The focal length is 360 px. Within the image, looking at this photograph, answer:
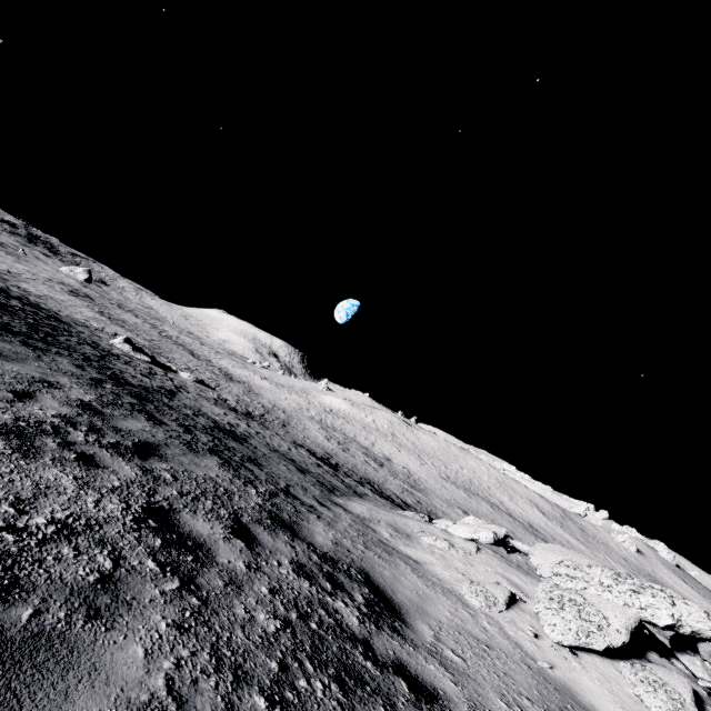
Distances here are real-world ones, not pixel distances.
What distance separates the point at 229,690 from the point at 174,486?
10.1 feet

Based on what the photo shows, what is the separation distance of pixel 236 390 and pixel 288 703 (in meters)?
47.5

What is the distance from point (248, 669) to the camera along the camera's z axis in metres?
2.30

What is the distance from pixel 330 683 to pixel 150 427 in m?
6.19

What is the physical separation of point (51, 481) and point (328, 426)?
55598mm

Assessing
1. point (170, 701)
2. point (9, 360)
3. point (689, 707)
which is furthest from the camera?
point (9, 360)

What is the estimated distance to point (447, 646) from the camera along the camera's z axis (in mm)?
3971

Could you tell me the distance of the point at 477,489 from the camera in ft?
193

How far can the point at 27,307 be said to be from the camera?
21.5 metres

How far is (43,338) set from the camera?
39.9 ft

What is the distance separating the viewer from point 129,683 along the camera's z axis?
1.81 m

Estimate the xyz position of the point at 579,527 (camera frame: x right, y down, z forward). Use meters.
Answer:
(42.70, 32.74, 67.81)

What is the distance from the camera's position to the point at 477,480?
64.8m

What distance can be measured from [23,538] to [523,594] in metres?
7.75

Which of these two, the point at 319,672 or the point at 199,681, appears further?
the point at 319,672

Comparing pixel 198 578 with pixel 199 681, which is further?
pixel 198 578

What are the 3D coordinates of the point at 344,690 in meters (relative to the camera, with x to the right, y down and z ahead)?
(-0.08, 2.43, 2.58)

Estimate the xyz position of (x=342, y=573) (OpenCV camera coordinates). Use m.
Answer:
(-0.16, 2.81, 4.58)

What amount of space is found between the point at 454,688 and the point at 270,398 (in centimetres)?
5752

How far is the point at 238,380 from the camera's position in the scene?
60656 mm

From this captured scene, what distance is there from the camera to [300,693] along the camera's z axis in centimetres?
234

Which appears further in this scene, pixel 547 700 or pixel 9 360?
pixel 9 360

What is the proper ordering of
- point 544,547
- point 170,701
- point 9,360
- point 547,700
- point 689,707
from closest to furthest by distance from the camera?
1. point 170,701
2. point 547,700
3. point 689,707
4. point 9,360
5. point 544,547
